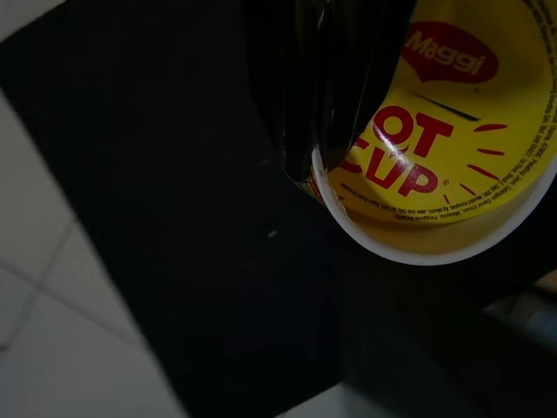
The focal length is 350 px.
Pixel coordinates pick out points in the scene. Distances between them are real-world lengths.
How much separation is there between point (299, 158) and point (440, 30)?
0.063 m

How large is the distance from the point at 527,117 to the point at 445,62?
0.099ft

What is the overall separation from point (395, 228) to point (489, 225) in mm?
29

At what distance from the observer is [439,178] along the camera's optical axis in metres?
0.121

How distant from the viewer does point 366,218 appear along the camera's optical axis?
12.0 centimetres

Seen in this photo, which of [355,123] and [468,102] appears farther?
[468,102]

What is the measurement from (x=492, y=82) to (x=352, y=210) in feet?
0.193

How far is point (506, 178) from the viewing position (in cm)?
11.0

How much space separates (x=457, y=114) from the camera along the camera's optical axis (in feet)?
0.375

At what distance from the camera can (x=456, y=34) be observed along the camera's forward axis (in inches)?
4.02

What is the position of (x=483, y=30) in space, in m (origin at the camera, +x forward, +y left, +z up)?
(0.099, -0.059, 0.054)

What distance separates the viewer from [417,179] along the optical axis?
124 mm

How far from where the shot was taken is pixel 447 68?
0.359 ft

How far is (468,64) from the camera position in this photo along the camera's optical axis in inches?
4.17

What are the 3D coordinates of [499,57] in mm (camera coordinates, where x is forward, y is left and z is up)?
(101, -66, 47)

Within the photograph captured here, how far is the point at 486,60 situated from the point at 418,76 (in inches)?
0.80

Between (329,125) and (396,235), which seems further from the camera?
(396,235)

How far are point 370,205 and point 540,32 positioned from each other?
2.69 inches

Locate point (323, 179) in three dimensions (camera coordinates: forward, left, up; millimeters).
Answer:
(92, -11, 10)

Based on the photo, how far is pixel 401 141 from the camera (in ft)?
0.413
